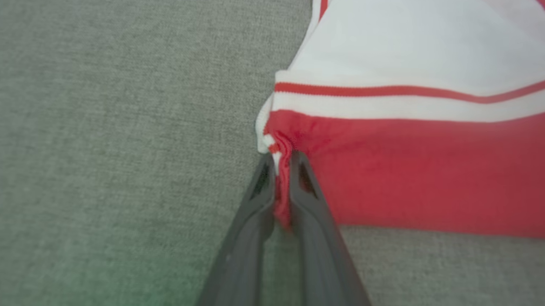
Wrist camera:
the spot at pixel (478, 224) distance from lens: 10.0 cm
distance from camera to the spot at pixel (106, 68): 11.1 cm
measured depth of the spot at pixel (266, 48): 12.2 cm
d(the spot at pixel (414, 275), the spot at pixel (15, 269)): 13.3 cm
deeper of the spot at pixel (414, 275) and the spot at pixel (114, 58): The spot at pixel (114, 58)
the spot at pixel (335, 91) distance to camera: 11.2 cm
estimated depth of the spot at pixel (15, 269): 8.2 cm
